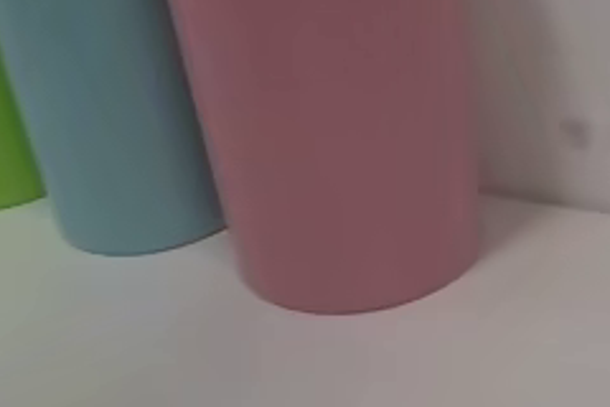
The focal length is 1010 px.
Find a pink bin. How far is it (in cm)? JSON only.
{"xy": [324, 39], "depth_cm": 47.8}
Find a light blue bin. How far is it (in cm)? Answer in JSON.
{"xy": [77, 11], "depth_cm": 57.6}
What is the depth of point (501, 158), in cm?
62.2
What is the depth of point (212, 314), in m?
0.573
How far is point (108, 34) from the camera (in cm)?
58.3
